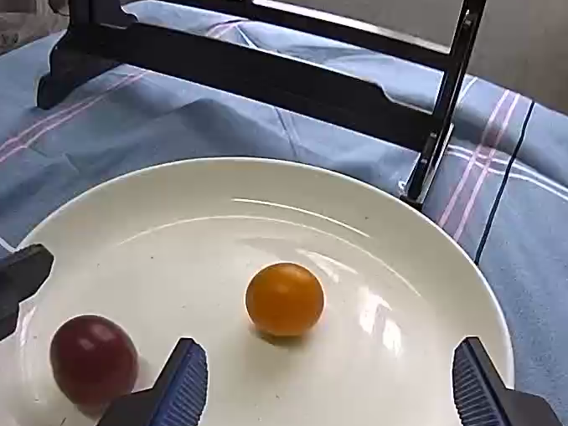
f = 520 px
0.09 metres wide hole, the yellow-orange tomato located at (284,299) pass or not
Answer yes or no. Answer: yes
